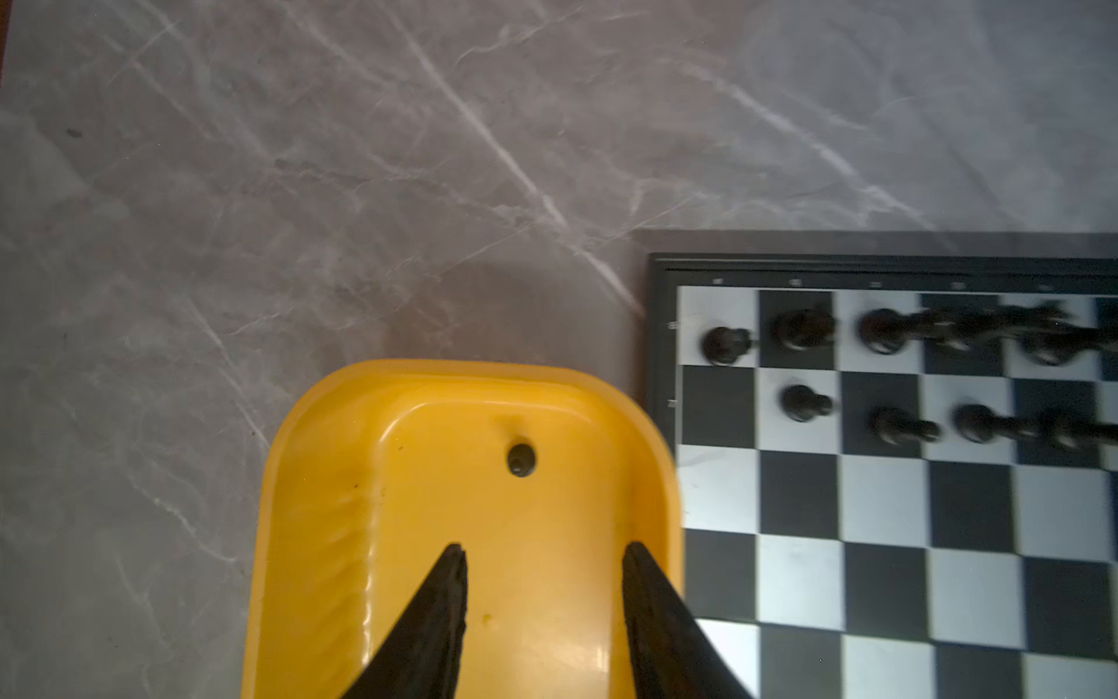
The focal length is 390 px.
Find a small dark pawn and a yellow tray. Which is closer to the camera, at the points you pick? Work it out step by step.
Small dark pawn: at (898, 428), depth ~ 16.7 cm
Yellow tray: at (390, 479), depth ~ 21.5 cm
Comparison: 16.7 < 21.5
Closer: small dark pawn
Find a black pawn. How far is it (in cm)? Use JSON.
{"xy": [801, 403], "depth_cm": 17.7}
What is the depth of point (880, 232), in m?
0.20
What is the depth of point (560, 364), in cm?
21.4
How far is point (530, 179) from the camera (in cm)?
22.7
